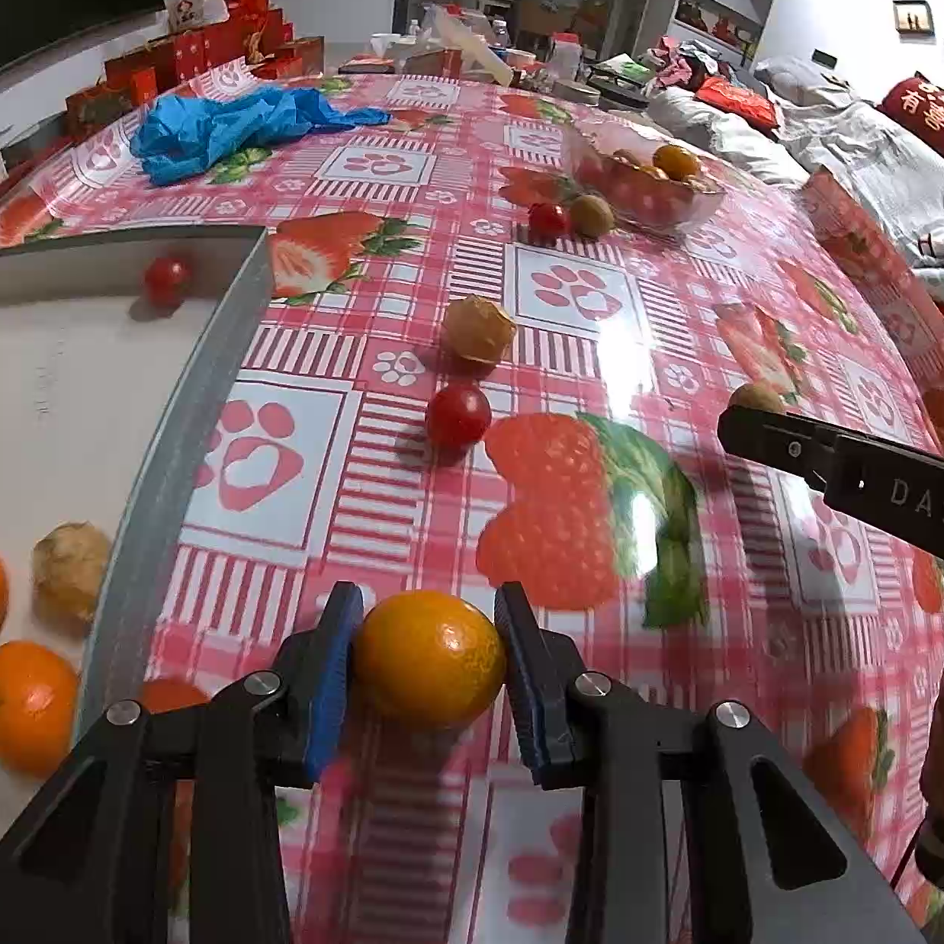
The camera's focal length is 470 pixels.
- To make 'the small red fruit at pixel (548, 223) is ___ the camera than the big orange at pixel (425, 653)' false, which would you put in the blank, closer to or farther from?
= closer to
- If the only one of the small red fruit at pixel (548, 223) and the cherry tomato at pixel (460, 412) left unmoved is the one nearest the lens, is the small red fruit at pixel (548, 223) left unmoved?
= no
